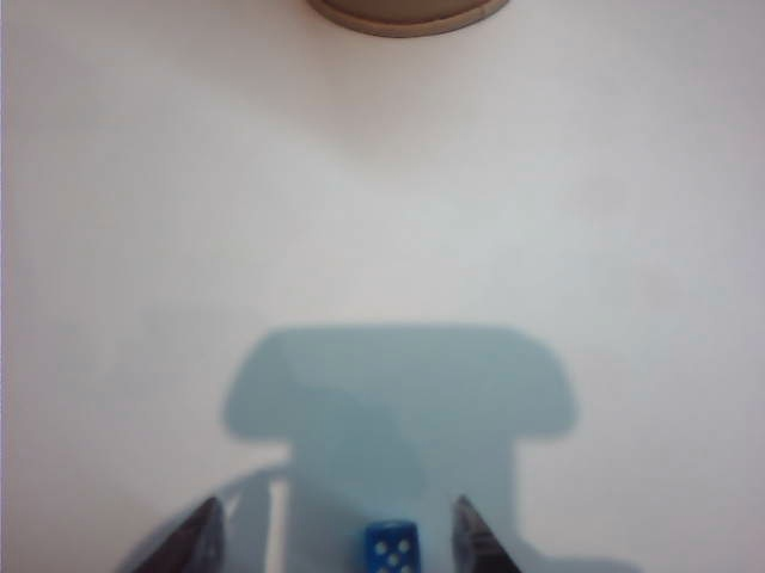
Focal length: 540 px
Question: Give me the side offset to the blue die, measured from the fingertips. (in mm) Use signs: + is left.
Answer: -9

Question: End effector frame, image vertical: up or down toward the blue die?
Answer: down

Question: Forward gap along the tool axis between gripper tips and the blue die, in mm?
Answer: 8

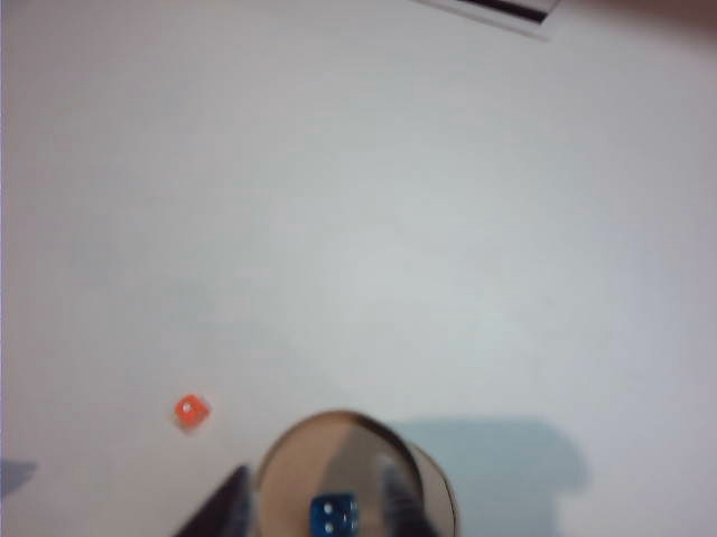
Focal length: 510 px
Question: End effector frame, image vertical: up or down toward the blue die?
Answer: down

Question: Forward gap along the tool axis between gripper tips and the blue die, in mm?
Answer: 27

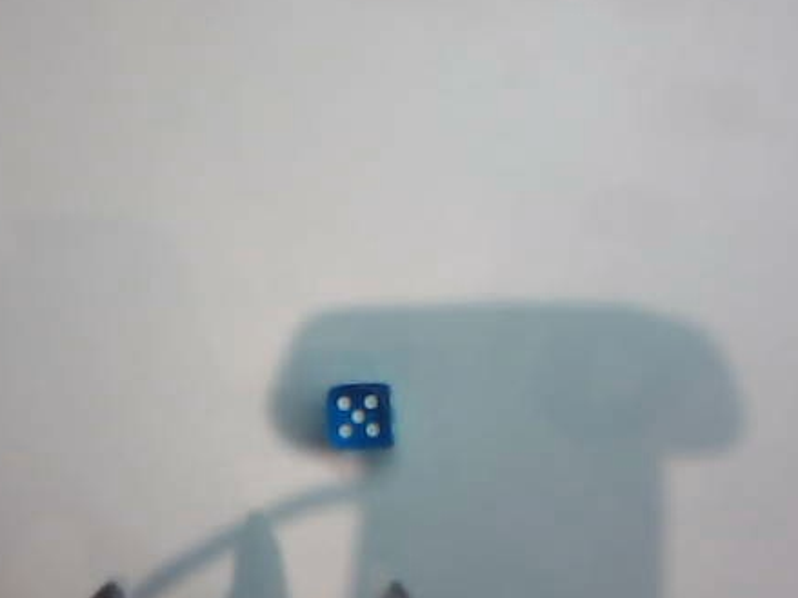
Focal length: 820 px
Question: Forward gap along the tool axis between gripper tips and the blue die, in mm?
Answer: 48

